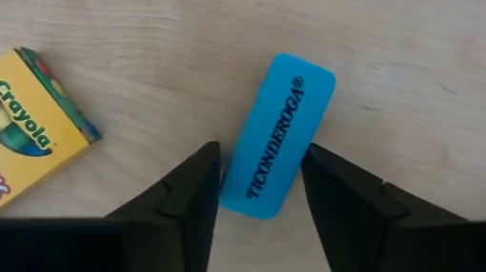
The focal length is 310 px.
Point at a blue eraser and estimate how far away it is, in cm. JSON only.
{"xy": [295, 92], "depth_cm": 9.1}
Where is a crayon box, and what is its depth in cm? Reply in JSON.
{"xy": [7, 128], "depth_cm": 8.9}
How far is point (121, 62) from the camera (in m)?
0.093
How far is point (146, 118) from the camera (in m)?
0.097
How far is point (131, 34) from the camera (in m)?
0.092
